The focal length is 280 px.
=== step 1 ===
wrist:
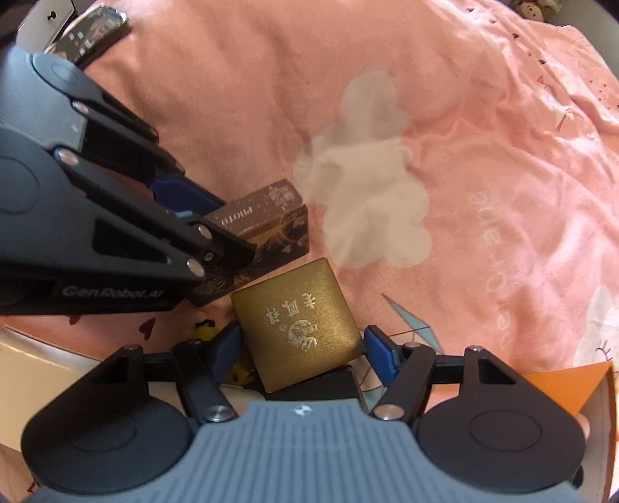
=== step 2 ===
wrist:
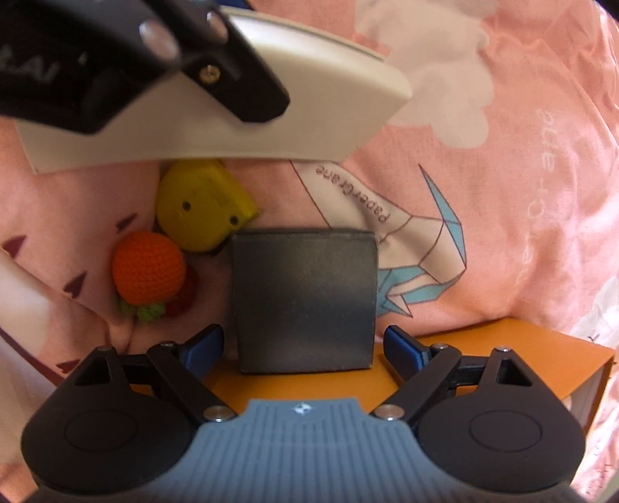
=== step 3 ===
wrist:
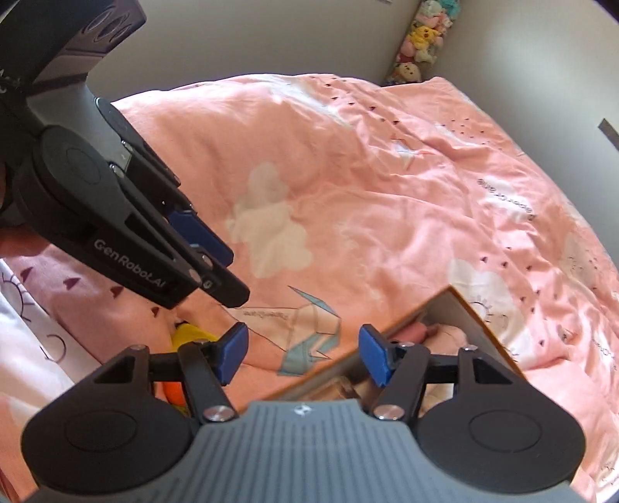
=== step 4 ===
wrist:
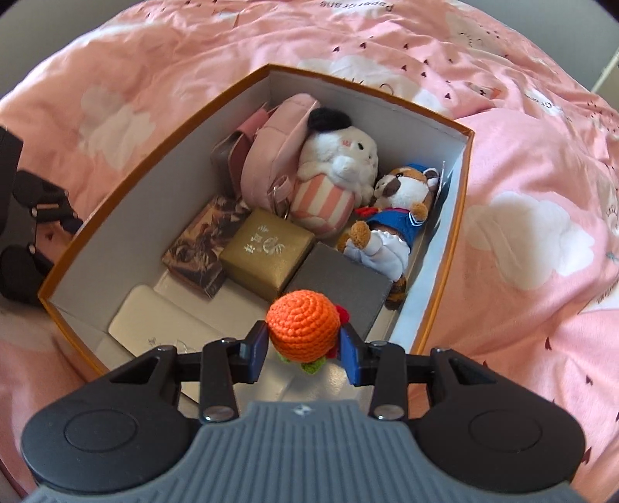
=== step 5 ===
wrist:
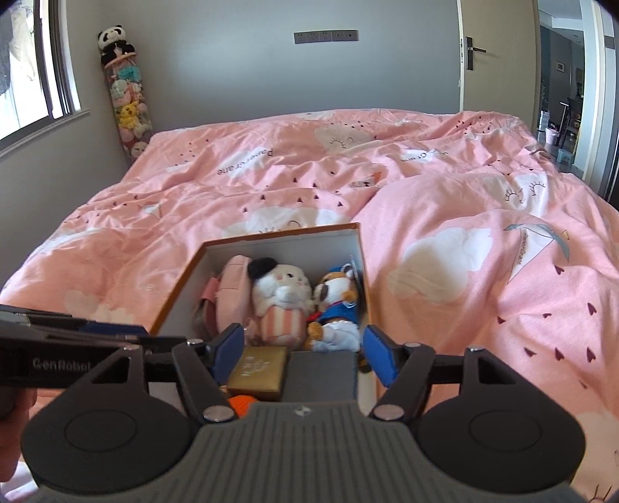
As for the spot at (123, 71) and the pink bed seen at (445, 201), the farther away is the spot at (123, 71).
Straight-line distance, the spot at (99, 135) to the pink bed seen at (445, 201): 2.141 m.
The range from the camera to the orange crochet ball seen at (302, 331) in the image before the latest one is 0.127 m.
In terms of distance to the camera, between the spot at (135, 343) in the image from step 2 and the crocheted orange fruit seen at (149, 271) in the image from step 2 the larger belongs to the spot at (135, 343) in the image from step 2.
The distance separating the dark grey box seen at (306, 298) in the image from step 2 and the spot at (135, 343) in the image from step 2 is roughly 0.111 m.
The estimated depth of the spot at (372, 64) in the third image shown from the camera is 1.620 m.
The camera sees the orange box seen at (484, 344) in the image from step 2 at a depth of 0.159 m.
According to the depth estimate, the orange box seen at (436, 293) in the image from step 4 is 0.143 m from the camera.
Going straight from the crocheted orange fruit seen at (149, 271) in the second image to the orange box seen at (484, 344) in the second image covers 0.202 m.
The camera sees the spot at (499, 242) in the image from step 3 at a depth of 0.495 m.
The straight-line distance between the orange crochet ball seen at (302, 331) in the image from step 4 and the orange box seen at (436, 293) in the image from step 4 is 0.075 m.
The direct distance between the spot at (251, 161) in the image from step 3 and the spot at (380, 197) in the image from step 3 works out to 0.211 m.
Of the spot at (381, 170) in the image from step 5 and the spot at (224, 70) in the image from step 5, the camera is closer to the spot at (381, 170) in the image from step 5.
